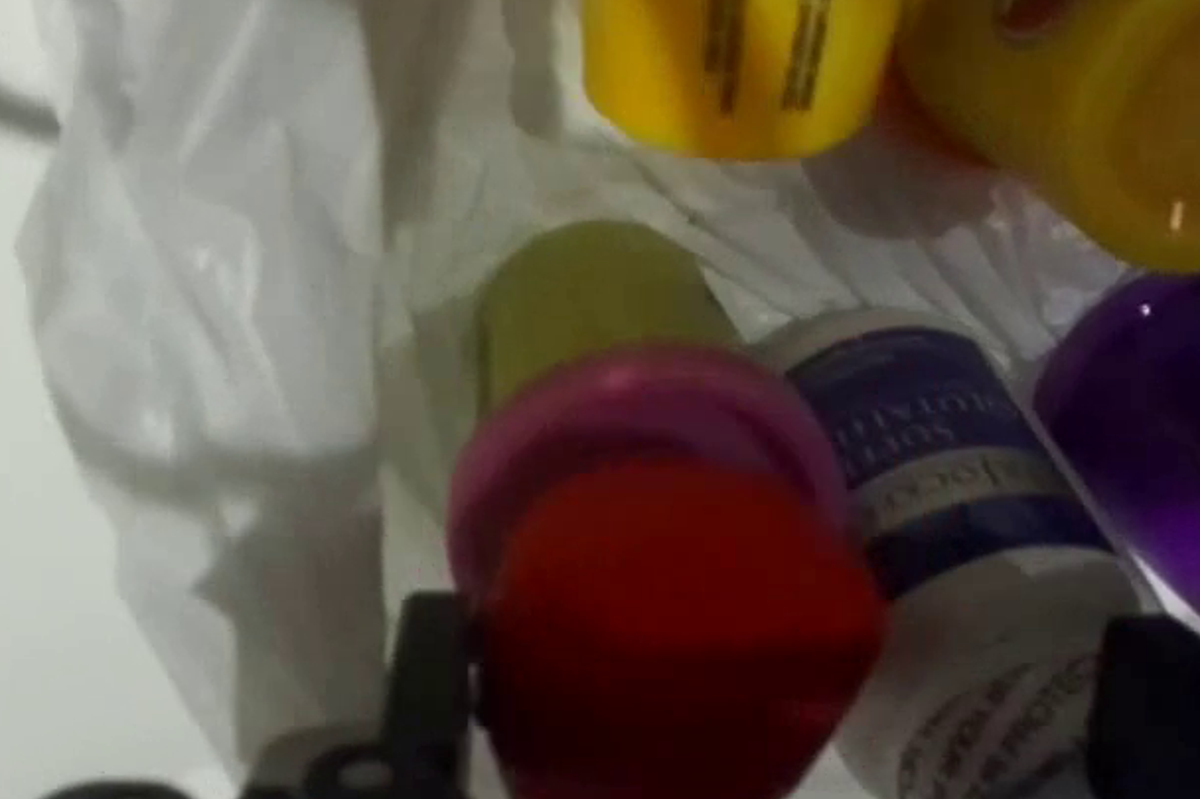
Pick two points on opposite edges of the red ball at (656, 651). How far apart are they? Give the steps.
Actual span ≈ 3.8 cm
Endpoints: (504, 558), (820, 752)
Span in pixels = √((820 − 504)² + (752 − 558)²) = 371 px
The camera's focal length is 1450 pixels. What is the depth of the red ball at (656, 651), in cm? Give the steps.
Depth = focal length × actual span / span in pixels = 1450 × 3.8 / 371 = 14.9 cm
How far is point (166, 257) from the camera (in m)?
0.157
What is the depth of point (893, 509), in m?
0.179
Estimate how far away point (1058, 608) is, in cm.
16.2
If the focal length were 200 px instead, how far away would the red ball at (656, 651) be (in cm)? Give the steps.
Depth = focal length × actual span / span in pixels = 200 × 3.8 / 371 = 2.0 cm
